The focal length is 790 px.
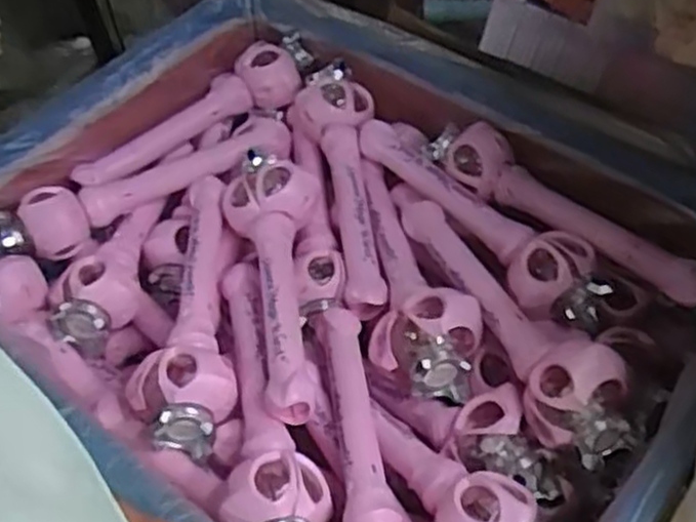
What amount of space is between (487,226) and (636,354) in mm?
211

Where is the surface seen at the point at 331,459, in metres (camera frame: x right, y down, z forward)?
(-0.016, 0.199, 0.782)

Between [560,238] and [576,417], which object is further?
[560,238]

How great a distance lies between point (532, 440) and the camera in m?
0.80

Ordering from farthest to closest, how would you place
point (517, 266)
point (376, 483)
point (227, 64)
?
point (227, 64), point (517, 266), point (376, 483)

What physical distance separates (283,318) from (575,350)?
0.956 ft

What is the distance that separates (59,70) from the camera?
1.49 meters

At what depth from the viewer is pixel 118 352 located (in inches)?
37.34

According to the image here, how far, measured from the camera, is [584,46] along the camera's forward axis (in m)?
0.88

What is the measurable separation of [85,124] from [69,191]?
92mm

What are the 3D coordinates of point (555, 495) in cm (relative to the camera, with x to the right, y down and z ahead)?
(20.7, 23.5, 78.1)

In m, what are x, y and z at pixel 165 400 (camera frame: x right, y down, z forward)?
(-0.176, 0.135, 0.760)

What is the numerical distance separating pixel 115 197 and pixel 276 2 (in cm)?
33.5

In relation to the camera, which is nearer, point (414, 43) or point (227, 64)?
point (414, 43)

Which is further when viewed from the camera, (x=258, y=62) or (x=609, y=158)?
(x=258, y=62)

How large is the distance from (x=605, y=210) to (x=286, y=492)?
1.539 feet

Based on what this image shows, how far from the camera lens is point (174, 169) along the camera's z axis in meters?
0.98

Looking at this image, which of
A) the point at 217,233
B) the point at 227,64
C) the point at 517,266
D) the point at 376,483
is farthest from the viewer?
the point at 227,64

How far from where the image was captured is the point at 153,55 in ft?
3.32

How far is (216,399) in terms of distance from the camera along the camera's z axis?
30.29 inches

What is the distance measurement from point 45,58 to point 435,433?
3.703ft

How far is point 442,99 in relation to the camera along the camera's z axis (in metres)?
0.97

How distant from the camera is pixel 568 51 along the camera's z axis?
897 millimetres
